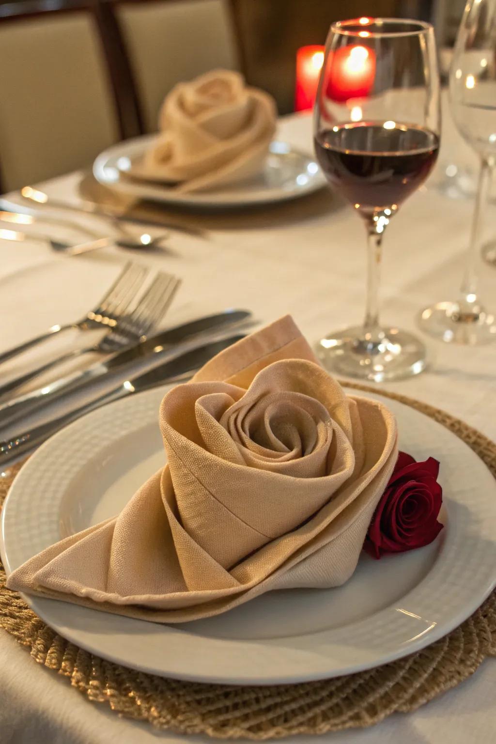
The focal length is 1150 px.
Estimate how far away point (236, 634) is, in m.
0.626
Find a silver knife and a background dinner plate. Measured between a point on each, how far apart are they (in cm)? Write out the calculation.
Silver knife: pixel (104, 211), depth ≈ 107.7 cm
Background dinner plate: pixel (254, 190), depth ≈ 109.2 cm
Difference in the image plane ≈ 14.2 cm
Depth difference = 109.2 - 107.7 = 1.5 cm
Straight-line distance = √(difference in the image plane² + depth difference²) = √(14.2² + 1.5²) = 14.3 cm
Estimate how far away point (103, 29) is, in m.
1.500
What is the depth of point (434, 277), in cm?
96.5
